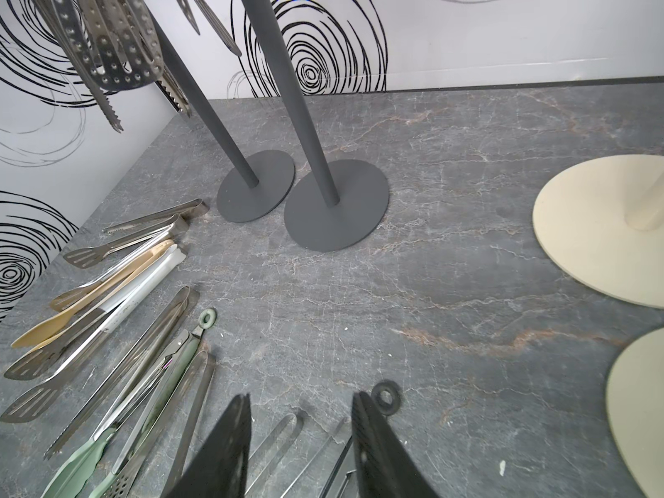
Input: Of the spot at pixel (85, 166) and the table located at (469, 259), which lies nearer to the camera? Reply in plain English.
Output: That would be the table located at (469, 259).
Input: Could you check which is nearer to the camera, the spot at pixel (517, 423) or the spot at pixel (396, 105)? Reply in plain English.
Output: Pretty sure it's the spot at pixel (517, 423).
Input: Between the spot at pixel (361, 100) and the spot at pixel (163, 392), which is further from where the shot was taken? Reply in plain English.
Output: The spot at pixel (361, 100) is further.
